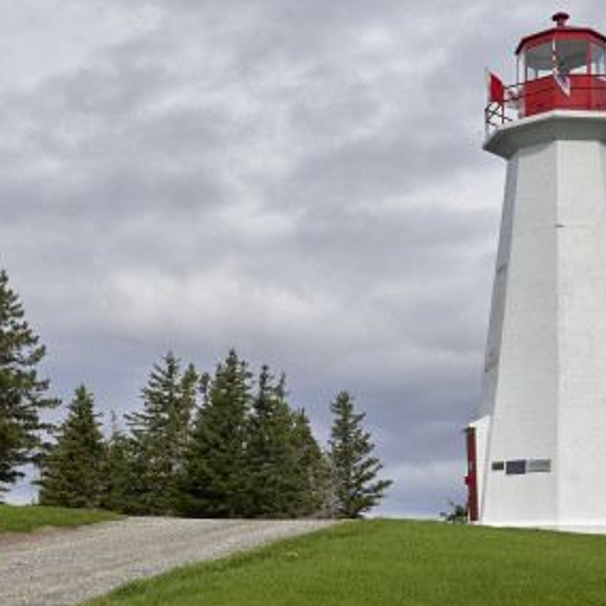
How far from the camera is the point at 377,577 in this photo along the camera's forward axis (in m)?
13.7

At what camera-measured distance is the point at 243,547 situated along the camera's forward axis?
18.5 meters

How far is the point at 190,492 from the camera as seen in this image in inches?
1951

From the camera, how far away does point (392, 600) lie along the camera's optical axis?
12.2 m

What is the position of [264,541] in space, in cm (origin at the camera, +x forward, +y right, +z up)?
(1968, -88, -547)

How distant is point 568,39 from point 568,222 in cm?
650

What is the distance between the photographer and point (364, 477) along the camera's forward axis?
65.7 m

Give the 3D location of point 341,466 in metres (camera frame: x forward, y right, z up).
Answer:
(65.85, 2.84, -12.48)

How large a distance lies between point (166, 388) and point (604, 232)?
3753 centimetres

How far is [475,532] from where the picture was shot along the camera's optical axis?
2082 centimetres

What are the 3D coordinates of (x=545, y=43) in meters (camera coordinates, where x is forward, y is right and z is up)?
(30.40, 7.68, 8.09)

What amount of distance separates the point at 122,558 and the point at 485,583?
818cm

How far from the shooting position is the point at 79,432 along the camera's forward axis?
55.0 meters

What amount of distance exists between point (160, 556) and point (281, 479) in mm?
35090

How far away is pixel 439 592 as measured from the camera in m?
12.8

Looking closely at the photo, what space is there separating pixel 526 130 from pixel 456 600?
64.6 ft

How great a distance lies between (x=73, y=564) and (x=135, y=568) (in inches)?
70.0

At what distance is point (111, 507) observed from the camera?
5570cm
